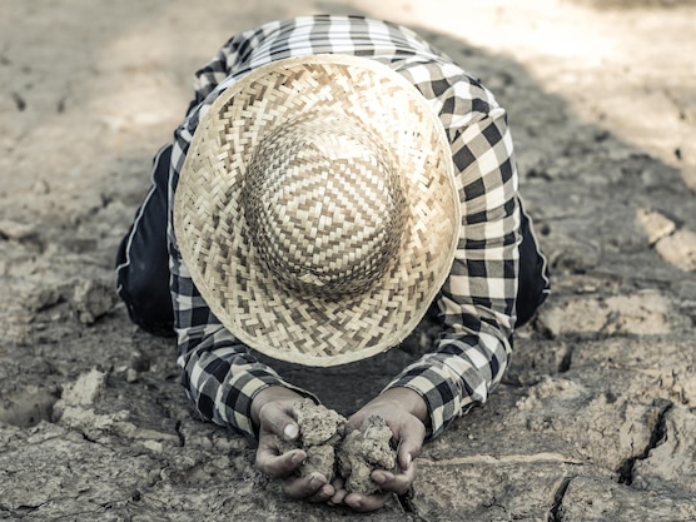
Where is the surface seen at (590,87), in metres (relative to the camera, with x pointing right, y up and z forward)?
(1.09, 0.79, 4.26)

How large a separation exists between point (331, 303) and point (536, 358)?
2.66ft

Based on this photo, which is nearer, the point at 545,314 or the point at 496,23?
the point at 545,314

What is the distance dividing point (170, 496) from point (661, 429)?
1107mm

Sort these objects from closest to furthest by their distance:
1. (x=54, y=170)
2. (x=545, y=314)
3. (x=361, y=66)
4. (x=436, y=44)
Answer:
(x=361, y=66) → (x=545, y=314) → (x=54, y=170) → (x=436, y=44)

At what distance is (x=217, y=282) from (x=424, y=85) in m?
0.61

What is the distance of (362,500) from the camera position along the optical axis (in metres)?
1.80

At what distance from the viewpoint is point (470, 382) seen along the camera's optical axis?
2.06m

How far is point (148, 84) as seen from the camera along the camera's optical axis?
4307 mm

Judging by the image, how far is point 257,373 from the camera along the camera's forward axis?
6.66ft

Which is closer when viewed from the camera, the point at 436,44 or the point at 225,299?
the point at 225,299

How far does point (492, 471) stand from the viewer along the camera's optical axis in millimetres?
2020

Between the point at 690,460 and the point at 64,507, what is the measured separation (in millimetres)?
1336

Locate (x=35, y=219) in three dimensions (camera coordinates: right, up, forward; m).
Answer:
(-1.07, 0.14, 3.22)

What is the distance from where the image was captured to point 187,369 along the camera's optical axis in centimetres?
209

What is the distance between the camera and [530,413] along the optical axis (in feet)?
7.25

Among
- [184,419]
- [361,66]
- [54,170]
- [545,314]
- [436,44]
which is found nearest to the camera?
[361,66]

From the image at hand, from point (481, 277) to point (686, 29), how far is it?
138 inches

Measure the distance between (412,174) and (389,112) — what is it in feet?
0.44

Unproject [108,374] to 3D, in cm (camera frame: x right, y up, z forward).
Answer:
(-62, -29, 241)

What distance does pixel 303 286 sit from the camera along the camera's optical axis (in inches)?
71.9

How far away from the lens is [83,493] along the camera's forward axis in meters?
1.95

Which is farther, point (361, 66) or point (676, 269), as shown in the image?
point (676, 269)
